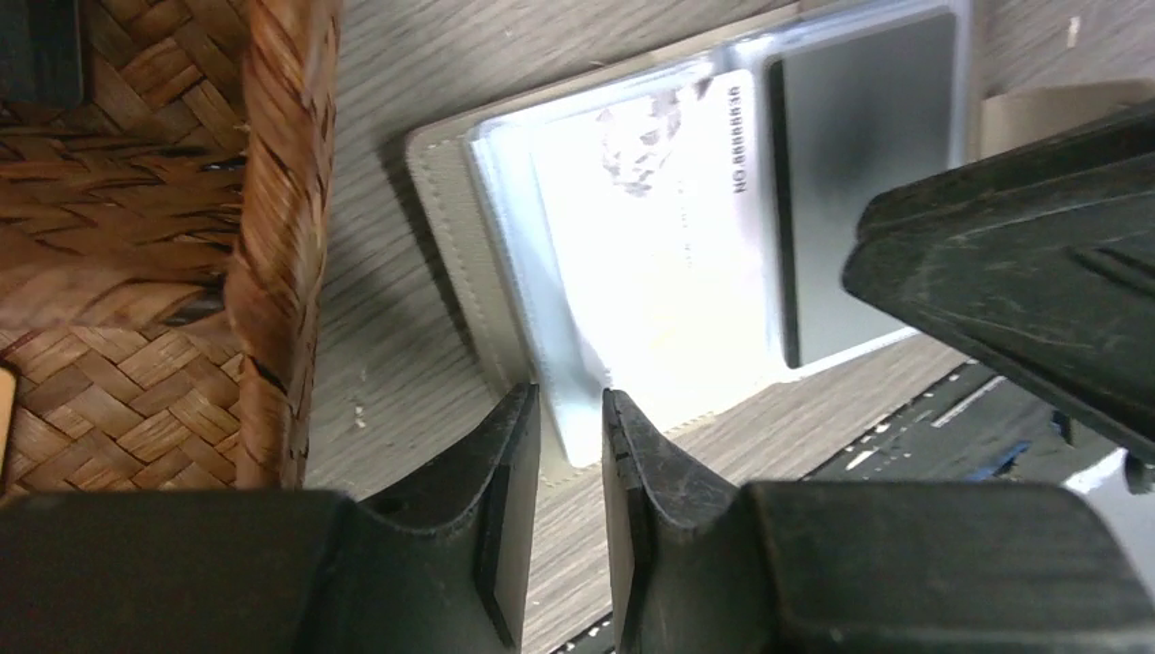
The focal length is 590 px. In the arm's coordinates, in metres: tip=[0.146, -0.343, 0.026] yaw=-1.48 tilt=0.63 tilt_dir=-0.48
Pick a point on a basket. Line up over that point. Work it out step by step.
Basket: pixel (166, 180)
Spot straight below the gripper: (563, 396)
Offset right in the picture ≈ -0.076 m
Offset up in the picture ≈ 0.057 m
Picture right, in the arm's axes = (cos(yaw), sin(yaw)) = (cos(-1.48), sin(-1.48)) = (0.091, -0.996)
Picture up, in the arm's axes = (-sin(yaw), cos(yaw)) = (0.996, 0.091)
Move = offset right × picture right + offset up × picture up = -0.076 × (0.091, -0.996) + 0.057 × (0.996, 0.091) = (0.050, 0.081) m
Target = tip + move = (0.146, -0.343) + (0.050, 0.081) = (0.196, -0.262) m
Distance to move = √(0.050² + 0.081²) = 0.095 m
Lined up before the move (within 0.02 m)? 0.095 ≥ 0.02, so no
